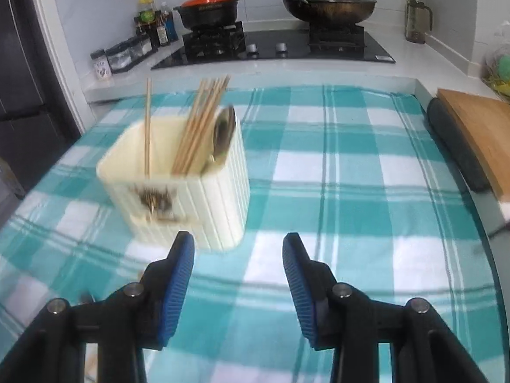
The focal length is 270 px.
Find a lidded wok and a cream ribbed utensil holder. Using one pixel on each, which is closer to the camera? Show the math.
Lidded wok: pixel (329, 7), depth: about 63.5 cm
Cream ribbed utensil holder: pixel (180, 188), depth: about 25.8 cm
Depths: 25.8 < 63.5
Answer: cream ribbed utensil holder
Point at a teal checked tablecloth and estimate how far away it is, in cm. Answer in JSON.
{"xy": [351, 179], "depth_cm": 38.4}
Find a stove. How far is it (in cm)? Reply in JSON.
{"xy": [272, 48], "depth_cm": 78.2}
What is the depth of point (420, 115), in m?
0.50
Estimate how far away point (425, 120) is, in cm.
48.1
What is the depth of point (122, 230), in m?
0.37
